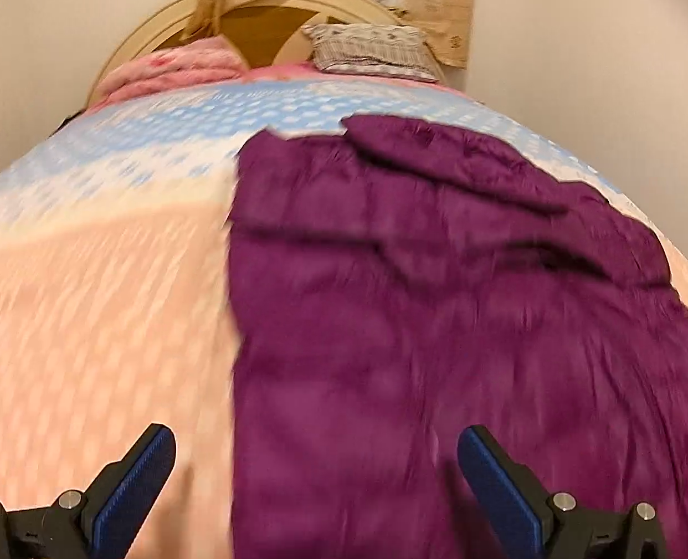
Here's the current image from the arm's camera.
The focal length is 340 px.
Question: How far off is the point at x=209, y=157 from whoever took this picture in inches?
Answer: 15.5

Question: So how far away from us is the point at x=260, y=216 in this picture in inches?
Answer: 8.6

Question: By how much does the camera's distance to the point at x=477, y=124 exceed its distance to the point at x=459, y=288 in inches?
Answer: 20.5

Question: As seen in the photo, which lies farther from the camera: the point at x=56, y=379 or the point at x=321, y=508?
Answer: point at x=56, y=379

Question: How far off is the point at x=597, y=381 from whoever took this picture in inches?
Answer: 5.7

Question: Measure the straight-line distance from the point at x=209, y=157 to the point at x=321, y=508. (in inches)
Answer: 16.2

